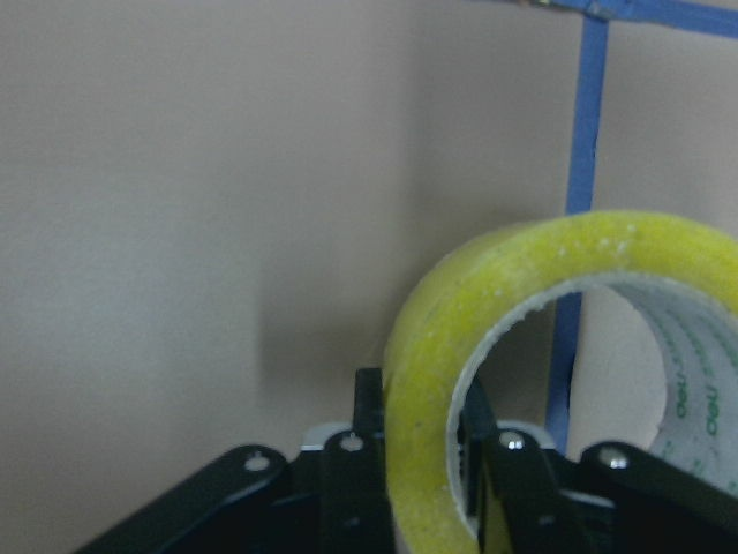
Q1. For the point at 400,59 and the point at 632,519, whose distance to the camera is larger?
A1. The point at 400,59

Q2. Distance of the point at 690,239 from the lens? Roughly is fine.
A2. About 13 centimeters

Q3. Tell me how far into the scene the point at 85,287 sits, measured from the camera. Roughly is fine.
A3. About 16 centimeters

Q4. How far is the point at 322,45 from where the picture was taken? Roughly is fine.
A4. About 17 centimeters

Q5. From the camera's point of view, is the point at 271,50 more than 40 centimeters away?
A5. No

Q6. The point at 246,316 — depth? Roughly is fine.
A6. About 17 centimeters

